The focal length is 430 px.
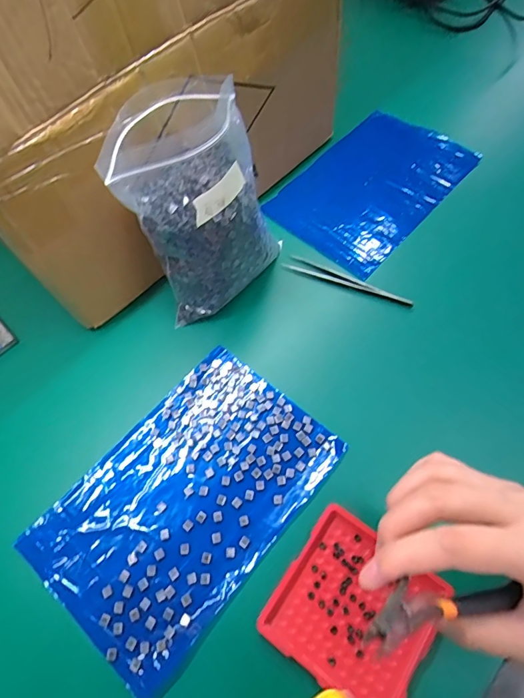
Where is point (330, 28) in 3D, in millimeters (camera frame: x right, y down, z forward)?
(68, -317, 425)

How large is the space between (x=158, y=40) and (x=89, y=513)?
363mm

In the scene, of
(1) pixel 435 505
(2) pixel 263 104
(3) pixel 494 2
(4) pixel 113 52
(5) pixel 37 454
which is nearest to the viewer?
(1) pixel 435 505

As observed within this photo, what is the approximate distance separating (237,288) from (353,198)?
0.19 metres

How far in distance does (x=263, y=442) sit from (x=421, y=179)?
0.36 m

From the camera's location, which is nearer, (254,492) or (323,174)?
(254,492)

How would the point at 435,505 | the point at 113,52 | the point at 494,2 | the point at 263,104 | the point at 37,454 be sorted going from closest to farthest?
1. the point at 435,505
2. the point at 113,52
3. the point at 263,104
4. the point at 37,454
5. the point at 494,2

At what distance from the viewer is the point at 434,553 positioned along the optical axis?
0.19 meters

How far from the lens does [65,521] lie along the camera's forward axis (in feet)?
1.13

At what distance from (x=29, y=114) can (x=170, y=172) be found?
0.11m

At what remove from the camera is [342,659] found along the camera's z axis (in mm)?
289

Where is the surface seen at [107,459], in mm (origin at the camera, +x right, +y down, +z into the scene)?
(-131, 93, 363)

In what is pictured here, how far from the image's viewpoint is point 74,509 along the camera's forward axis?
0.35 meters

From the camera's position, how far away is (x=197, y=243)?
33.7cm

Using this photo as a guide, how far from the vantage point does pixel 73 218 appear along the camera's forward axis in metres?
0.34

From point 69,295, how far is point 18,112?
0.506 feet

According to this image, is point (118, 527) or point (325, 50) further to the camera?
point (325, 50)

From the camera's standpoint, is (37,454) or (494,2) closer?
(37,454)

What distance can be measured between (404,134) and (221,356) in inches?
14.35

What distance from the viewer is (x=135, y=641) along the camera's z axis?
302 mm

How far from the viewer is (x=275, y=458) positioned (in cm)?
35.5

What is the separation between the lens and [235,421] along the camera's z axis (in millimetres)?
374

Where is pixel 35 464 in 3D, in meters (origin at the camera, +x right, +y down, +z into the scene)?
(-0.241, 0.123, 0.456)
